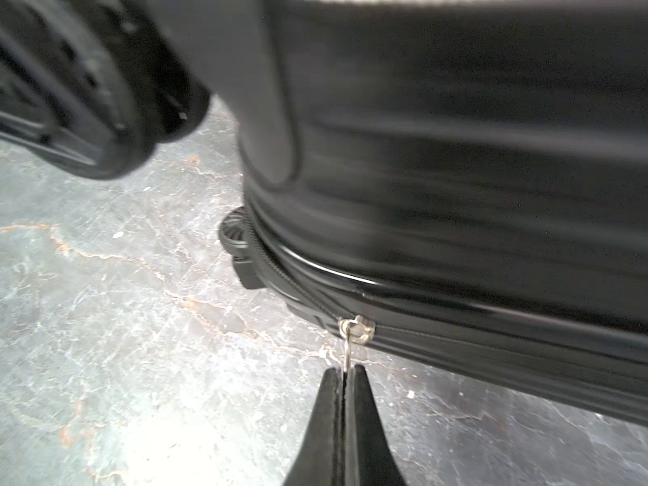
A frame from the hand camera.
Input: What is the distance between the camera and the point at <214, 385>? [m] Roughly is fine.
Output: about 0.20m
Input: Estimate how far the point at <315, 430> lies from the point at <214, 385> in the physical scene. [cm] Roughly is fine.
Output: about 16cm
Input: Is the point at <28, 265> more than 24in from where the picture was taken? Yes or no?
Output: no
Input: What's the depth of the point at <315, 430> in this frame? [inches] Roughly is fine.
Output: about 3in
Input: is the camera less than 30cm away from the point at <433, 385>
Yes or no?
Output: yes
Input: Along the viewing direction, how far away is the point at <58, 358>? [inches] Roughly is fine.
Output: about 9in
